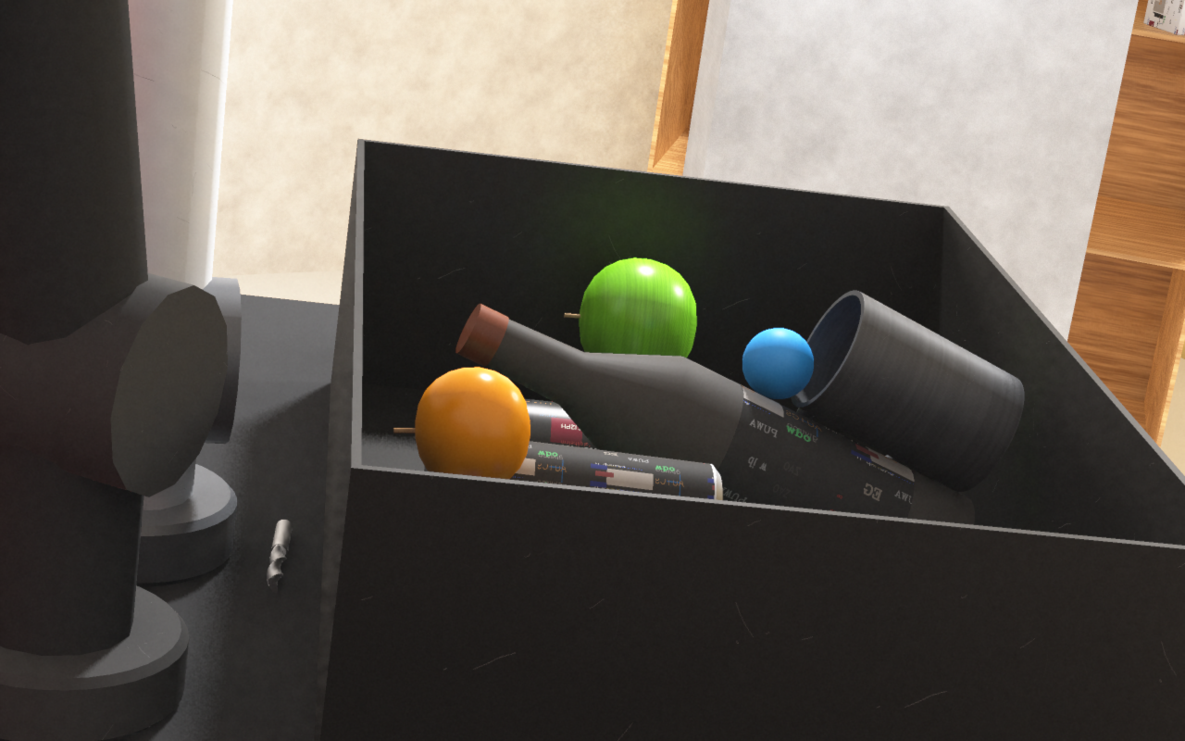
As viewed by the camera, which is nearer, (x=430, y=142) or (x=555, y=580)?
(x=555, y=580)

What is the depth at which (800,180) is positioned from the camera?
2.717 metres

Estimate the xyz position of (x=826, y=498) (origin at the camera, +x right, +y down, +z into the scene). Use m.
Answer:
(0.128, 0.070, 1.327)

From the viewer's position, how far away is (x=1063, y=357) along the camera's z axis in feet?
4.430

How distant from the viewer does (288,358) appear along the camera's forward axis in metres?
1.675

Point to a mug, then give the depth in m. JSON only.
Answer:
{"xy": [910, 393], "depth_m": 1.325}

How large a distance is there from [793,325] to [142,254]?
66.7 centimetres

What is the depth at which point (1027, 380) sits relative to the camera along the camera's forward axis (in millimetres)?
1412

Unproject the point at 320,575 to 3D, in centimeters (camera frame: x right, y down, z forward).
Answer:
(-14.9, 11.3, 133.3)

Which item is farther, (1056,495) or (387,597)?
(1056,495)

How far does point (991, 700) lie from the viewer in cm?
108.4

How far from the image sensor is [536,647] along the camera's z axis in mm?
1056

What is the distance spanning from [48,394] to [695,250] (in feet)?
2.137

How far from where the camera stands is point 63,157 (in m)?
1.017

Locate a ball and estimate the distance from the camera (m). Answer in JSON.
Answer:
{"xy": [778, 363], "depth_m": 1.335}

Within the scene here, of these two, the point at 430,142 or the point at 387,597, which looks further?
the point at 430,142

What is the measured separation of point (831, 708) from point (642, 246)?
1.961ft

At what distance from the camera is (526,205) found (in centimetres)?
160.7

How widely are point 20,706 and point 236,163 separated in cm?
314.6
